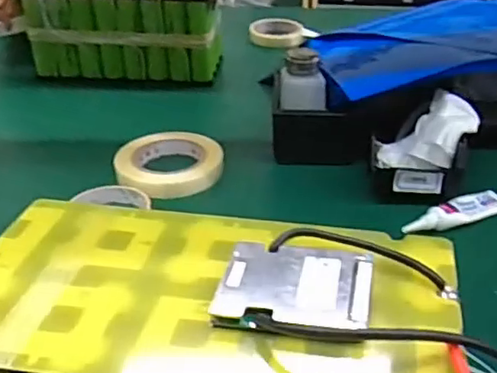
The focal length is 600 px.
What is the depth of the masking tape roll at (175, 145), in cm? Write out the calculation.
Edge pixels: (113, 169), (223, 161)
Physical size ~ 13.4 cm
Size in the image = sqrt((223 - 113)**2 + (169 - 161)**2) = 110 px
Distance from the camera = focal length * physical size / size in the image = 600 * 13.4 / 110 = 73.1 cm
